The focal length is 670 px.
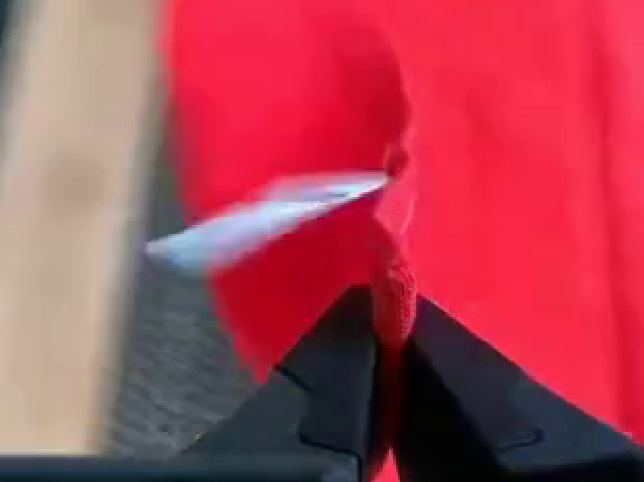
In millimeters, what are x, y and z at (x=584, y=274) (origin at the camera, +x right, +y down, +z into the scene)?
(85, 11, 216)

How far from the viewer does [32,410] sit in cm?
21.4

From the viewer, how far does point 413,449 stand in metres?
0.084

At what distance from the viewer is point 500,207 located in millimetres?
217

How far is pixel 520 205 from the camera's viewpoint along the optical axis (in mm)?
219

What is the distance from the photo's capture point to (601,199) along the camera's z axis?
224 mm

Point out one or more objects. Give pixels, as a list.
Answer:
- white tag (266, 220)

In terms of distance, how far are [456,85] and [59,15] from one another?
0.141 meters

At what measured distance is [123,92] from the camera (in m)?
0.232

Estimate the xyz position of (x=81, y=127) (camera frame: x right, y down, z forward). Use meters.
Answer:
(-0.082, -0.039, 0.229)

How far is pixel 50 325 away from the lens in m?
0.219

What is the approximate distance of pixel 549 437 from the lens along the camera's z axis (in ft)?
0.202

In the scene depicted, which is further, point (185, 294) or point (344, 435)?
point (185, 294)

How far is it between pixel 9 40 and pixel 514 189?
0.179 m

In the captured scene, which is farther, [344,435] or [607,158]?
[607,158]

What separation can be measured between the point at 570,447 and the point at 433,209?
15.6 cm

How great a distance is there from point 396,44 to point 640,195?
0.098 m
